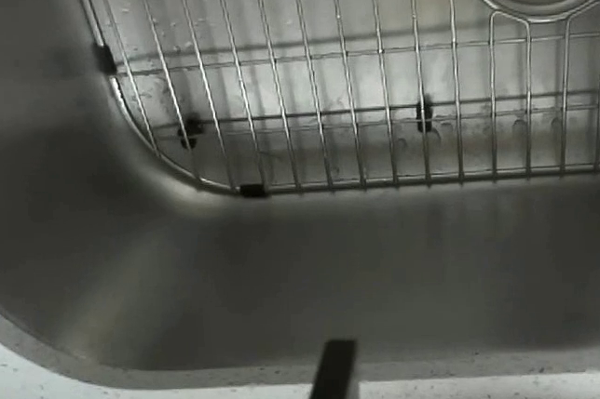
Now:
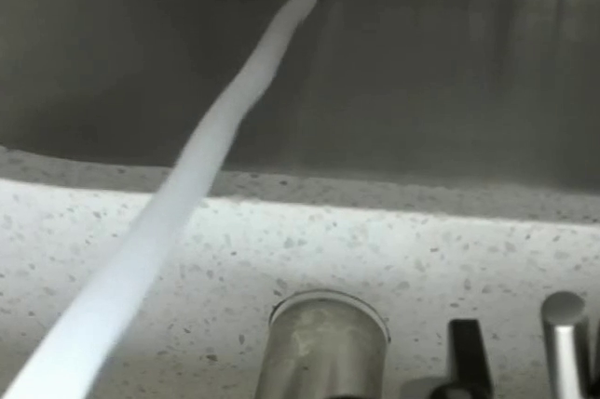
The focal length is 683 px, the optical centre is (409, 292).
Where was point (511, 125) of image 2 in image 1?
[414, 311]
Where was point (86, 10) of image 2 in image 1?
[156, 266]
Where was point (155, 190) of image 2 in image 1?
[207, 385]
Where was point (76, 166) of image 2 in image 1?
[163, 376]
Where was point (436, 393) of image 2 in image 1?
on the gripper
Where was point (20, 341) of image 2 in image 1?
out of view
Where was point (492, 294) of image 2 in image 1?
out of view
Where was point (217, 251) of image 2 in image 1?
out of view
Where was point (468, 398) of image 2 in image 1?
on the gripper
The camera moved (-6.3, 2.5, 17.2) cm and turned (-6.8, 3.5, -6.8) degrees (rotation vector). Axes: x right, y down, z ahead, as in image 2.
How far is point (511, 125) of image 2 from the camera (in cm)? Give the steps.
Match in image 1: (414, 311)
Lens distortion: small
With the camera's turn undone = (414, 311) rotated by (6.8, -3.5, 6.8) degrees = (375, 228)
Disparity in x = 375 - 511 = -136 px
Pixels from centre = 375 - 409 = -34 px
Depth = (focal length * move right - pixels from centre * move ahead) / disparity = (683 * (-6.3) - (-34) * 17.2) / (-136) = (-4302.9 - (-584.8)) / (-136) = -3718.1 / (-136) = 27.3 cm
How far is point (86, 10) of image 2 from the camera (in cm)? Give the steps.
Match in image 1: (156, 266)
Lens distortion: small
With the camera's turn undone = (156, 266) rotated by (6.8, -3.5, 6.8) degrees = (113, 149)
Disparity in y = 149 - 10 = 139 px
Pixels from centre = 149 - 292 = -143 px
Depth = (focal length * move down - pixels from centre * move ahead) / disparity = (683 * 2.5 - (-143) * 17.2) / 139 = (1707.5 - (-2459.6)) / 139 = 4167.1 / 139 = 30.0 cm
